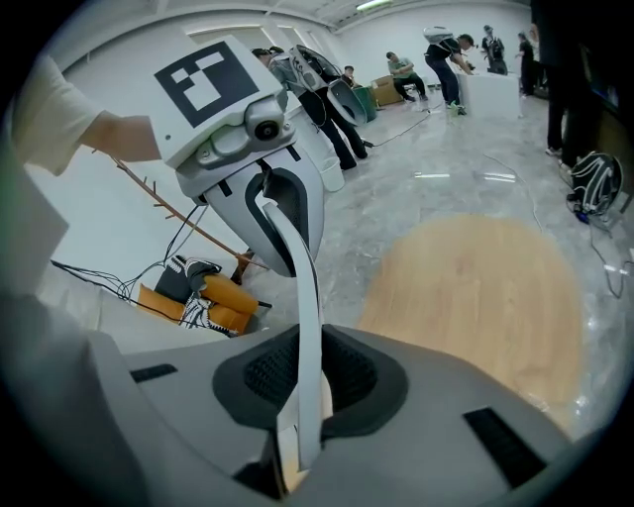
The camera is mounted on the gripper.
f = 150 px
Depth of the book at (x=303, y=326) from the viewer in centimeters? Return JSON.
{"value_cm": 8.5}

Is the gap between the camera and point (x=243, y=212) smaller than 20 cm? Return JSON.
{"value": true}

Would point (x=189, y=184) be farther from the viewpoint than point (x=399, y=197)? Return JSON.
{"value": false}

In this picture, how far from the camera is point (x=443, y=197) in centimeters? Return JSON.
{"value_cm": 79.4}

